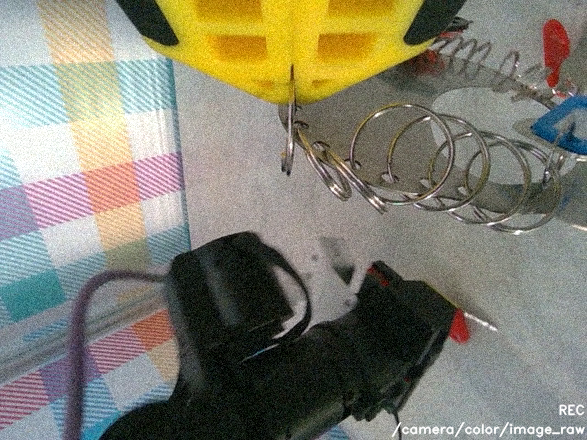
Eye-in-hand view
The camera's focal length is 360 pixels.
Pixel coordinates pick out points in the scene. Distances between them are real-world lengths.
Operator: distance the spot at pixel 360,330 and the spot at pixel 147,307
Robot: Approximately 71.5 cm
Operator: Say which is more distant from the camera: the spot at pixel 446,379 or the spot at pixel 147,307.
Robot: The spot at pixel 147,307
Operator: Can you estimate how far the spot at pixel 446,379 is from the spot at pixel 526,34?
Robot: Approximately 31.8 cm
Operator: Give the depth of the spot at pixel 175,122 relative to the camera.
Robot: Approximately 68.9 cm
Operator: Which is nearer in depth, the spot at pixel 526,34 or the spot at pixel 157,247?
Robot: The spot at pixel 526,34
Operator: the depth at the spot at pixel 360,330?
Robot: Approximately 23.3 cm
